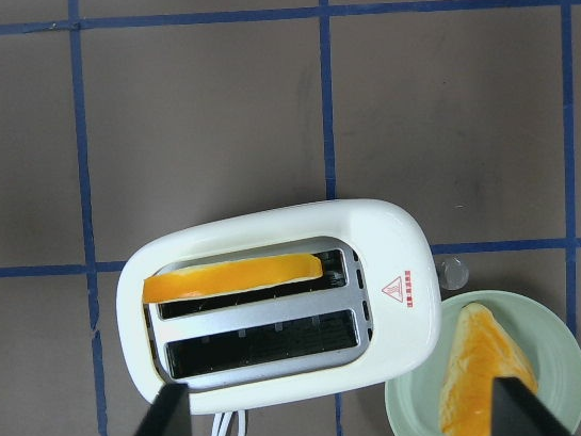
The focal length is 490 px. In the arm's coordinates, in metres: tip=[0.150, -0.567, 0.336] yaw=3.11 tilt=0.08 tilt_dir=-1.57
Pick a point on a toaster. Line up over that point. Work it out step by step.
Toaster: pixel (277, 307)
Where the gripper would land: (320, 294)
Gap right in the picture ~ -0.030 m
Gap up in the picture ~ -0.008 m
Picture right, in the arm's axes = (cos(yaw), sin(yaw)) = (cos(3.11), sin(3.11)) = (-1.000, 0.032)
Picture up, in the arm's axes = (-sin(yaw), cos(yaw)) = (-0.032, -1.000)
Move = gap right * picture right + gap up * picture up = -0.030 * (-1.000, 0.032) + (-0.008) * (-0.032, -1.000) = (0.030, 0.007) m
Target = tip + move = (0.150, -0.567) + (0.030, 0.007) = (0.180, -0.560) m
Length of the move = sqrt(0.030**2 + 0.007**2) = 0.031 m
Lined up already (within 0.02 m)? 0.031 >= 0.02, so no
